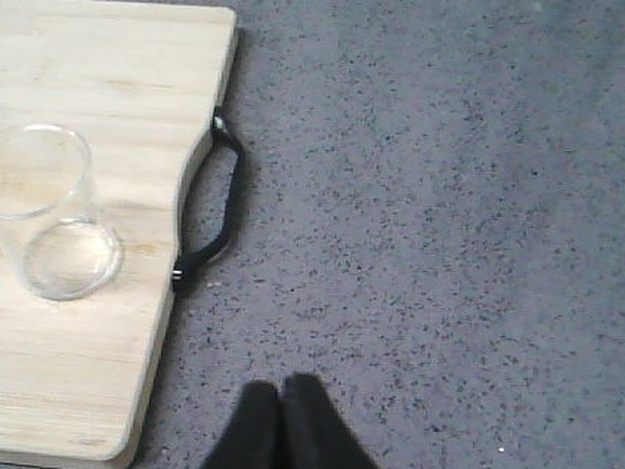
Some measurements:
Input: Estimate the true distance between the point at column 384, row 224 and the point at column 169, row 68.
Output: About 14.8 centimetres.
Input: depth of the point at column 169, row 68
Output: About 39.4 centimetres.
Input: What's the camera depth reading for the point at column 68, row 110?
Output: About 37.4 centimetres.
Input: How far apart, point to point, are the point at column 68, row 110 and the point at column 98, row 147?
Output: About 3.4 centimetres.
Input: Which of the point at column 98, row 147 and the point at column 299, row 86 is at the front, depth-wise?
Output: The point at column 98, row 147.
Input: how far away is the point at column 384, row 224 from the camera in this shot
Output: About 35.1 centimetres.
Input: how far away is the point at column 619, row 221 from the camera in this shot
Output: About 35.4 centimetres.
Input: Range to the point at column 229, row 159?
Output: About 37.6 centimetres.
